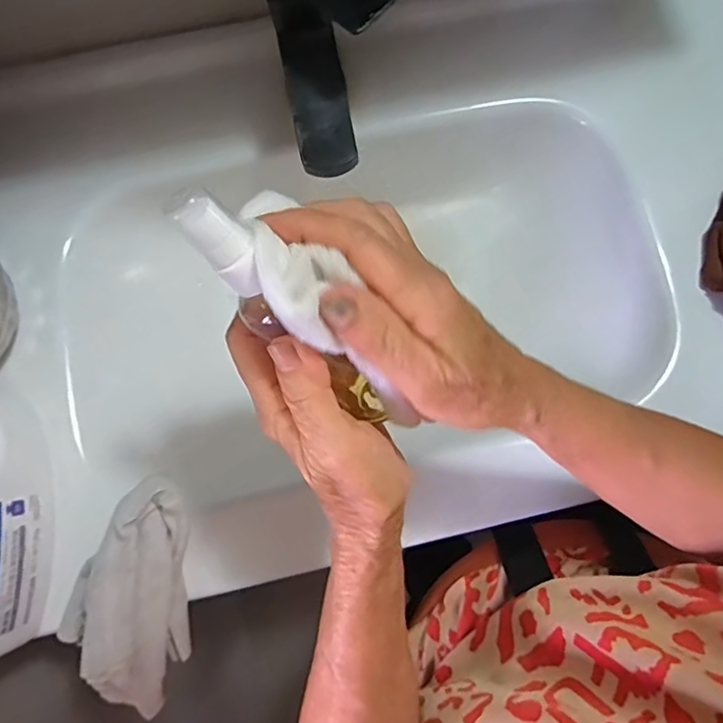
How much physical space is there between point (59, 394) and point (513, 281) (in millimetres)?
421

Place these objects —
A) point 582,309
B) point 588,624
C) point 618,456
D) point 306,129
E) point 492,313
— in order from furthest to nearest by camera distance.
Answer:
point 492,313, point 582,309, point 306,129, point 588,624, point 618,456

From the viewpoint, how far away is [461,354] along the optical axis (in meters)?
0.226

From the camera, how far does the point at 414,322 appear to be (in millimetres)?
224

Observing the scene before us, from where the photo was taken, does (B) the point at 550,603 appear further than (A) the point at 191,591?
No

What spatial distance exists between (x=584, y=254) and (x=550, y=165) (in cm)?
8.8

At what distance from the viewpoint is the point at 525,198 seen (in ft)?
1.687

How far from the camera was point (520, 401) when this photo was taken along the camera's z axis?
246 mm

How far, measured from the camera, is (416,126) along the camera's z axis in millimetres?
530

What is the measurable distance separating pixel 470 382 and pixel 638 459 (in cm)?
11.4

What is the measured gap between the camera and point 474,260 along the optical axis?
22.40 inches

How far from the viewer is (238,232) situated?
0.706 feet

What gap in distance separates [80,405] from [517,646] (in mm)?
386

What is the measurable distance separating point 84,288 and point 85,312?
21 millimetres

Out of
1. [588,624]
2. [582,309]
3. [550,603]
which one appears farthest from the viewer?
[582,309]

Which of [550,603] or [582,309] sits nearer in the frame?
[550,603]

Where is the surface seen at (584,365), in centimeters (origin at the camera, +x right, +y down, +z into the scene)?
(22.0, 0.2, 53.8)

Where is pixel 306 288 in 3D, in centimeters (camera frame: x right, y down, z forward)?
(-2.0, -2.9, 21.6)

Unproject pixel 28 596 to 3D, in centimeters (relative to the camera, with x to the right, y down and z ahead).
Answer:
(-23.4, 16.4, 44.4)

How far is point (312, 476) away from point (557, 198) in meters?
0.378

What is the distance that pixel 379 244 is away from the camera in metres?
0.221

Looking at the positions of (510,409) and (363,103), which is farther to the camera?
(363,103)

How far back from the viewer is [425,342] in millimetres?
226
